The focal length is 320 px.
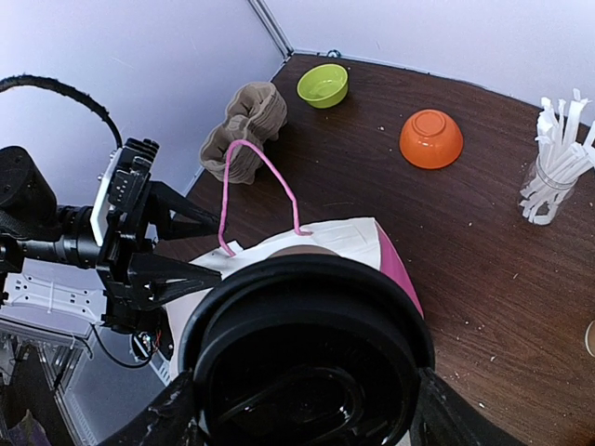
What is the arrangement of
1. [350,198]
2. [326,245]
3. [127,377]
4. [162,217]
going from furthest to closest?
[127,377] → [350,198] → [162,217] → [326,245]

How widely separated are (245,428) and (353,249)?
5.99 inches

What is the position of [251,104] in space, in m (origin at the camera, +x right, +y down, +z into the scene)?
(-0.108, -0.250, 0.644)

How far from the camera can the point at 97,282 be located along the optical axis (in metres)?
0.631

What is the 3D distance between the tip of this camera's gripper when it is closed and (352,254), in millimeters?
133

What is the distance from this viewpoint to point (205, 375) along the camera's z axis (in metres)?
0.079

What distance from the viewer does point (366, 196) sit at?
53.9 cm

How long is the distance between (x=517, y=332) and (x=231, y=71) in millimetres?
833

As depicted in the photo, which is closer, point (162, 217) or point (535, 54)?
point (162, 217)

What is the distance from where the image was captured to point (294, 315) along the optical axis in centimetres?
7.8

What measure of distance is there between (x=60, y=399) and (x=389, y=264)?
106.5 centimetres

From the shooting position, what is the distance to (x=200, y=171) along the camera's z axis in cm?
77.7

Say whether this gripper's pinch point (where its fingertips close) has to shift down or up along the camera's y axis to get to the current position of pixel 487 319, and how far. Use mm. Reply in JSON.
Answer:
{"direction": "down", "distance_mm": 87}

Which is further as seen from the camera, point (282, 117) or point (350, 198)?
point (282, 117)

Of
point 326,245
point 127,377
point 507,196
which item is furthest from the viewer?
point 127,377

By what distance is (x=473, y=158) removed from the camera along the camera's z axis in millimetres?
483

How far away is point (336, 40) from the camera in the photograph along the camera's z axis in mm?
690

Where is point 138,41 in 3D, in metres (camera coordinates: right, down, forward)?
(-0.344, -0.378, 0.531)

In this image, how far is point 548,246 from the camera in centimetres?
37.8

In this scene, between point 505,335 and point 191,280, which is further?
point 505,335

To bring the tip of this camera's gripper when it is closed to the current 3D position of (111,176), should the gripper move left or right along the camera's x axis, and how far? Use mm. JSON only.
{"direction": "left", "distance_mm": 128}

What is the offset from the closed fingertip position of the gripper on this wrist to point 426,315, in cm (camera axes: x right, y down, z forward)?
(18.0, 8.4, 33.2)

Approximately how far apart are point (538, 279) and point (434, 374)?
0.423m

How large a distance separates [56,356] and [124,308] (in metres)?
0.577

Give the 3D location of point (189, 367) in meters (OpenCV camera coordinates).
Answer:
(-0.037, 0.049, 0.093)

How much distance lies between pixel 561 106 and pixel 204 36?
724mm

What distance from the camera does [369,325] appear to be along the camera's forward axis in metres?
0.077
